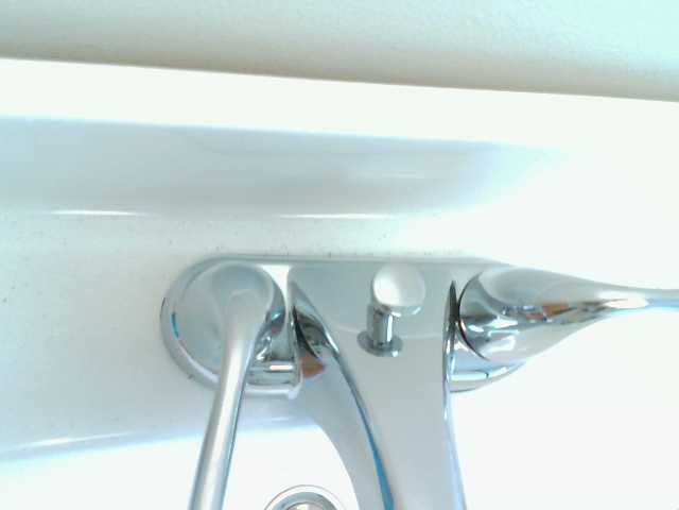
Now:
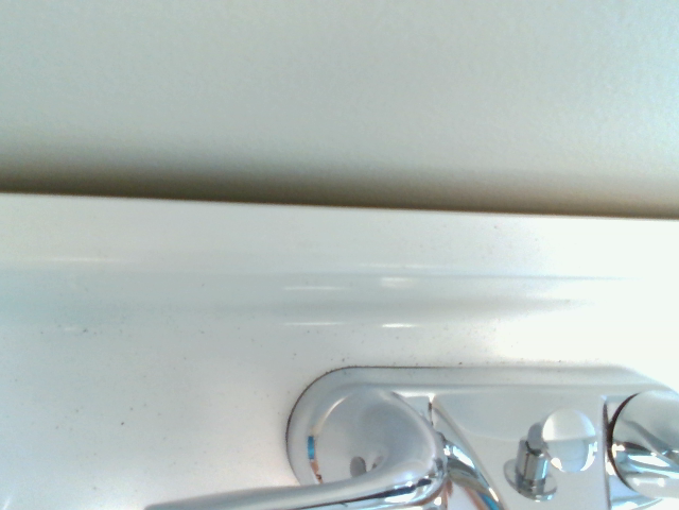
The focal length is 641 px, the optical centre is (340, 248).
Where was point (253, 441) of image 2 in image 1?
[131, 320]
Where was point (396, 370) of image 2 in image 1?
[268, 258]
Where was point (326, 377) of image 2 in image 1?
[201, 264]
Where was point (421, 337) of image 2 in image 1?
[293, 230]
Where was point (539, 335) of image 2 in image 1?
[405, 231]
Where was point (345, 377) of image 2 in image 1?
[218, 263]
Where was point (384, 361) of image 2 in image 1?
[258, 252]
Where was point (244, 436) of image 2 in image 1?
[123, 315]
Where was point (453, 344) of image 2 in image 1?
[324, 238]
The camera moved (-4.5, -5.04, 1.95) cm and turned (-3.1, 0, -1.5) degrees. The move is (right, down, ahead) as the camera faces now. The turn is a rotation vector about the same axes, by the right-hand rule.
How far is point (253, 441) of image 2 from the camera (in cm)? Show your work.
Same point in image 1: (131, 320)
Lens distortion: small
With the camera's turn undone = (131, 320) rotated by (3.1, 0, 1.5) degrees = (131, 280)
Shift in y = 280 - 441 = -161 px
Pixels from centre = 280 - 248 = 32 px
Depth = (focal length · move down - pixels from centre · move ahead) / shift = (641 · (-5.04) - 32 · 1.95) / (-161) = (-3230.64 - 62.4) / (-161) = -3293.04 / (-161) = 20.5 cm
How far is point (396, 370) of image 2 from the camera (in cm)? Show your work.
Same point in image 1: (268, 258)
Lens distortion: small
With the camera's turn undone = (268, 258) rotated by (3.1, 0, 1.5) degrees = (268, 221)
Shift in y = 221 - 370 = -149 px
Pixels from centre = 221 - 248 = -27 px
Depth = (focal length · move down - pixels from centre · move ahead) / shift = (641 · (-5.04) - (-27) · 1.95) / (-149) = (-3230.64 - (-52.65)) / (-149) = -3177.99 / (-149) = 21.3 cm
